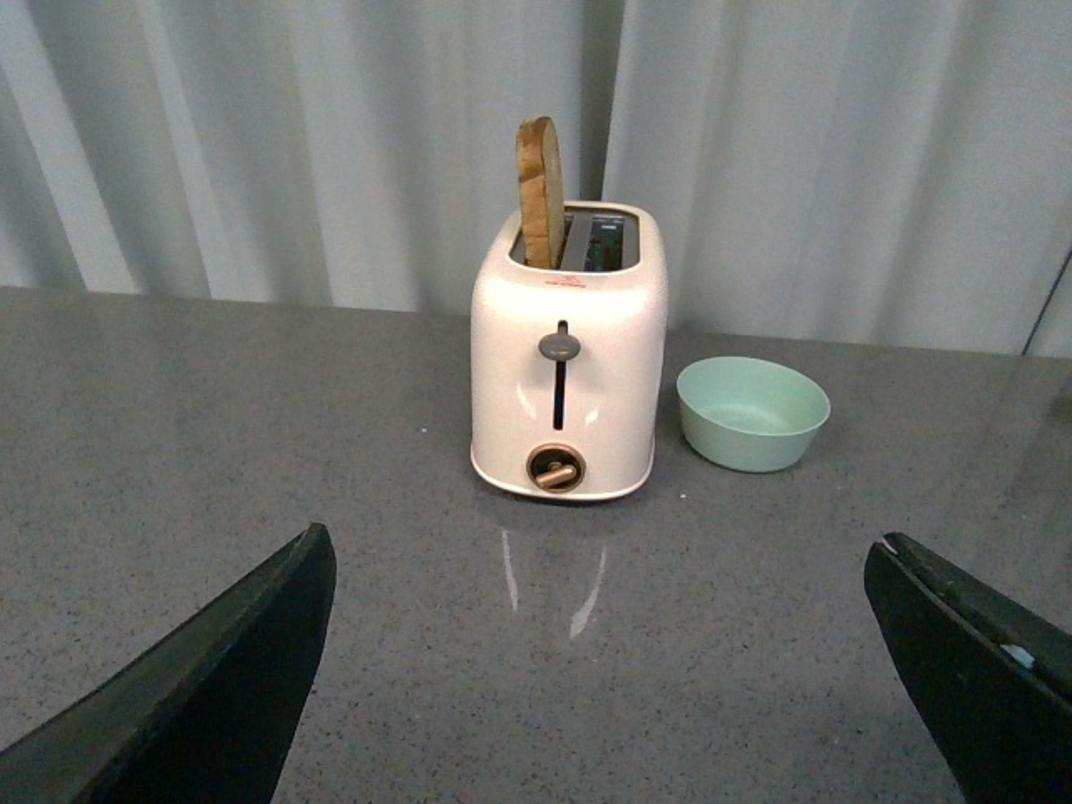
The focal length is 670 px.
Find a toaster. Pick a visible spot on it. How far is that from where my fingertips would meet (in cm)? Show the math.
Where the fingertips would meet: pixel (593, 552), depth ≈ 10.2 cm
Toaster: pixel (566, 339), depth ≈ 37.9 cm
Ahead = object depth - fingertip depth = 37.9 - 10.2 = 27.7 cm
Right of the fingertips ≈ 0.9 cm
Down from the fingertips ≈ -6.2 cm
Total distance = sqrt(ahead^2 + right^2 + down^2) = sqrt(27.7^2 + 0.9^2 + (-6.2)^2) = 28.4 cm
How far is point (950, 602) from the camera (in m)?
0.082
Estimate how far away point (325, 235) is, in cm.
72.0
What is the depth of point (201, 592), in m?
0.401
